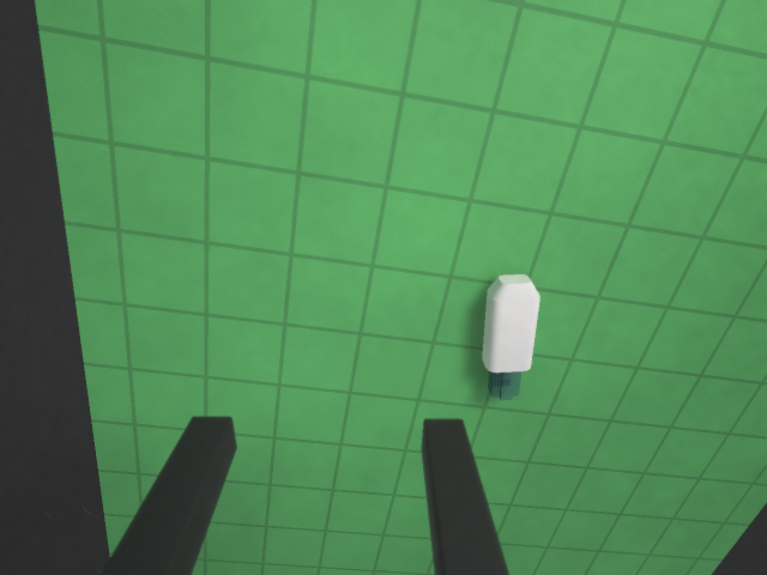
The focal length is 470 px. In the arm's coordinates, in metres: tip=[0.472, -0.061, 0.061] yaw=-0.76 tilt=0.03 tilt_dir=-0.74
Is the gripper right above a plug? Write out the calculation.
Plug: pixel (509, 333)
Spot straight below the gripper: (341, 290)
Gap right in the image ~ 0.064 m
Gap up in the image ~ -0.012 m
Image right, in the arm's axes = (cos(yaw), sin(yaw)) = (cos(-0.76), sin(-0.76)) = (0.725, -0.689)
Image up, in the arm's axes = (-sin(yaw), cos(yaw)) = (0.689, 0.725)
Move = gap right * image right + gap up * image up = 0.064 * (0.725, -0.689) + (-0.012) * (0.689, 0.725) = (0.038, -0.053) m
New position = tip + move = (0.472, -0.061) + (0.038, -0.053) = (0.510, -0.114) m
Length of the move = sqrt(0.038**2 + (-0.053)**2) = 0.065 m
Lined up (within 0.02 m)? 0.065 >= 0.02, so no
